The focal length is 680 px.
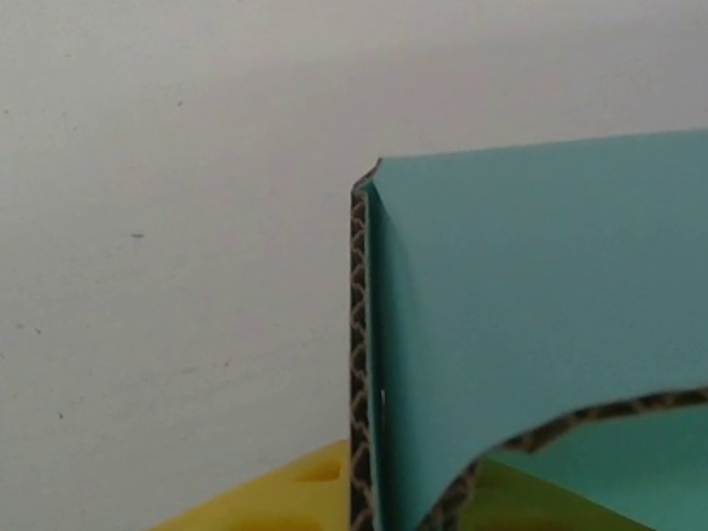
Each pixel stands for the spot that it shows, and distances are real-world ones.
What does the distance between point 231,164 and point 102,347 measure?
5.0cm

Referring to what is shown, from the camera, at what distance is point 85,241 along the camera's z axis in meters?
0.152

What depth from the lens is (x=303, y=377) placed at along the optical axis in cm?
14.5

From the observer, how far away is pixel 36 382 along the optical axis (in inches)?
5.63

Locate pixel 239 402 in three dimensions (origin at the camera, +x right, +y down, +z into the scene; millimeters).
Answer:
(-24, 29, 143)

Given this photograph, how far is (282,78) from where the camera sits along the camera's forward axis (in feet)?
0.542

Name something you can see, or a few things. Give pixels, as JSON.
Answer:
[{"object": "box", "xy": [653, 267]}]

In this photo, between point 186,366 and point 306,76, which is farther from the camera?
point 306,76

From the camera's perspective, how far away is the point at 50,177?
15.6 cm

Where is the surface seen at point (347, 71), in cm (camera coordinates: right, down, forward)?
(-0.1, -4.9, 16.7)

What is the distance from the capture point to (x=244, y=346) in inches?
5.78

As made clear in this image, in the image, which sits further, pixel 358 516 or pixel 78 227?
pixel 78 227

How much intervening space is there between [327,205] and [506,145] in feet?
0.152

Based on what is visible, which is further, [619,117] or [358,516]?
[619,117]

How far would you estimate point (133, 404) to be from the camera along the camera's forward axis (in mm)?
142

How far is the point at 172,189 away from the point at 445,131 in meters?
0.066

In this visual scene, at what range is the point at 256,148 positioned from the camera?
16.0 centimetres
